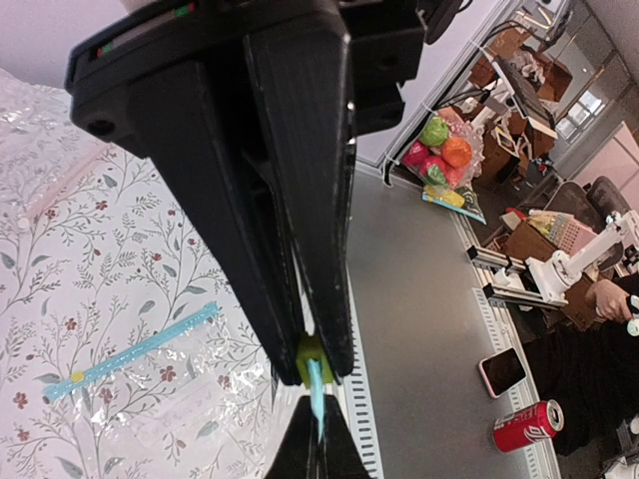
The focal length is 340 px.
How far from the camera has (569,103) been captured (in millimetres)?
3684

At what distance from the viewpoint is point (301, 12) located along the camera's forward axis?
61 millimetres

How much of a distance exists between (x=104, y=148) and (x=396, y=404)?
59.4cm

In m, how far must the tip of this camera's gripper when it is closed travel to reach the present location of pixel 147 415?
0.288

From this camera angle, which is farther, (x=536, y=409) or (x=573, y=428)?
(x=573, y=428)

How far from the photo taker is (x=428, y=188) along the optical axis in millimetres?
827

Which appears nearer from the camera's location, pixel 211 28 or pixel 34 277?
pixel 211 28

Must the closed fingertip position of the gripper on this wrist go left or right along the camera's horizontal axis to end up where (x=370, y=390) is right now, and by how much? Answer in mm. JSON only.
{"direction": "right", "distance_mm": 74}

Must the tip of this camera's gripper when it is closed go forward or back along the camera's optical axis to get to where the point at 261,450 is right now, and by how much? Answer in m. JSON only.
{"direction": "forward", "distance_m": 0.220}

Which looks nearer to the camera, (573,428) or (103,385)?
(103,385)

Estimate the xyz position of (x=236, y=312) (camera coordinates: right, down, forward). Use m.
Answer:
(-0.100, 0.098, 0.412)

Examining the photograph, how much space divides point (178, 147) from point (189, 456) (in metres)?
0.336

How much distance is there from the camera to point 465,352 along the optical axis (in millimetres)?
553

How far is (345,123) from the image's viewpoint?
65 mm

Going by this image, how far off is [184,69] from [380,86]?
0.066 meters

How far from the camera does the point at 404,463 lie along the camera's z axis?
14.47 inches

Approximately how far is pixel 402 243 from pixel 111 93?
0.645 meters

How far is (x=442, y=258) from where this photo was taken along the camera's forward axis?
70.5 centimetres

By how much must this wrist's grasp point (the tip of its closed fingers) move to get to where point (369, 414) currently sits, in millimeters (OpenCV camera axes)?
(70, 182, 304)

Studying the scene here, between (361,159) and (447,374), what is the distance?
52.9cm

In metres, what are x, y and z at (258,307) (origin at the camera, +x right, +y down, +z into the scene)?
(-0.013, 0.016, 0.072)

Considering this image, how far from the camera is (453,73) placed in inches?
25.12

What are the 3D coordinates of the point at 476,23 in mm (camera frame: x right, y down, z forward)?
(335, -442, 562)

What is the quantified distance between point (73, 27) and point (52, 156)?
0.296m

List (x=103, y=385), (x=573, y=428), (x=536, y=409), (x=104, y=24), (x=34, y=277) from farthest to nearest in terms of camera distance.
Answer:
(x=573, y=428)
(x=104, y=24)
(x=536, y=409)
(x=34, y=277)
(x=103, y=385)

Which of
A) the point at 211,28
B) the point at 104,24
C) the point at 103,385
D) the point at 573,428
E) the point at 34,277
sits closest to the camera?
the point at 211,28

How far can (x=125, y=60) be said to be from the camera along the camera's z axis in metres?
0.064
